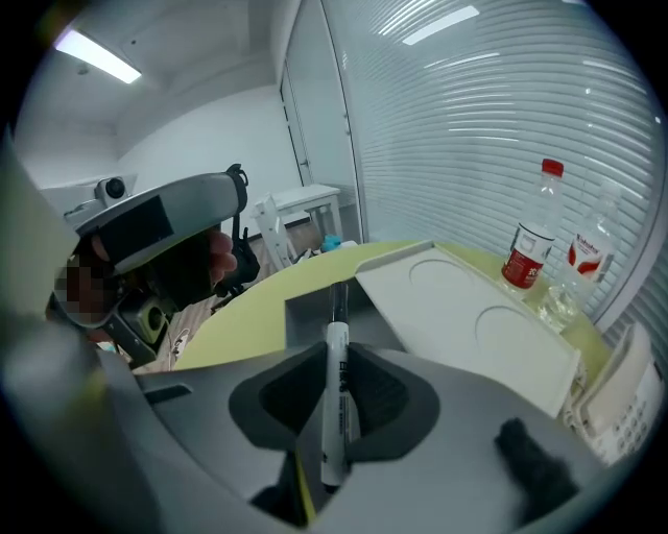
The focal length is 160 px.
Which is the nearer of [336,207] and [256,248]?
[336,207]

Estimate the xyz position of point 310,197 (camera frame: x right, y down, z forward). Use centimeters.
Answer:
(-16.5, -44.4, 96.4)

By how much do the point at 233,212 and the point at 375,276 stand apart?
0.172 metres

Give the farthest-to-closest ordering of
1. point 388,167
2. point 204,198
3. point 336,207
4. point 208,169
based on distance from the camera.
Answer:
point 208,169 > point 336,207 > point 388,167 > point 204,198

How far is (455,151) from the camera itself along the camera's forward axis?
0.320m

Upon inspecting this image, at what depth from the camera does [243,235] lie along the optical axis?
3.601ft

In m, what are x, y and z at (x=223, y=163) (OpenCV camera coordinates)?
(-1.751, -1.611, 1.891)

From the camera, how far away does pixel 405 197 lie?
59.8 cm

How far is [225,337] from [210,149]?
2.981 metres

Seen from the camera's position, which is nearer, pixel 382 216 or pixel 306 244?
pixel 382 216

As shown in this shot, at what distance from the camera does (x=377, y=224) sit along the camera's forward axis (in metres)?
0.896

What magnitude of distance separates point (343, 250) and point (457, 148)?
17.34 inches

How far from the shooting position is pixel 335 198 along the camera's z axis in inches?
40.88

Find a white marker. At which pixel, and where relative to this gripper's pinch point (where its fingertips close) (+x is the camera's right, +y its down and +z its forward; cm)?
(335, 402), offset (0.7, 3.5, -2.4)

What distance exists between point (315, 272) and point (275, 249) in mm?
306

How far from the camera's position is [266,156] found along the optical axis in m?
2.082

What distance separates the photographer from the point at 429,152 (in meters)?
0.399

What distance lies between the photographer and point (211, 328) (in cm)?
27.1
